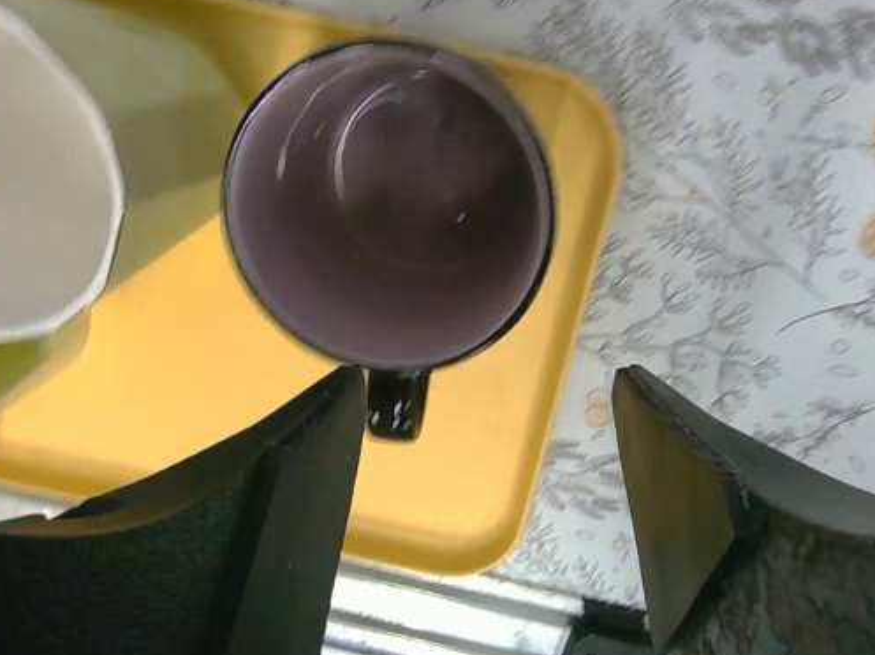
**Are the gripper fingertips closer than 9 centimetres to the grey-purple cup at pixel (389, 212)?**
No

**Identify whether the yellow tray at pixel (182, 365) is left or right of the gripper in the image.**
left

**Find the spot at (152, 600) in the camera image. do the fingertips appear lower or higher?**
Higher

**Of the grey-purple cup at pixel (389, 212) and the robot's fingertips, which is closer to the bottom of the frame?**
The robot's fingertips

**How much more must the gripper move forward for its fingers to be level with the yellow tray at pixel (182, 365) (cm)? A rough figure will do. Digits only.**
8

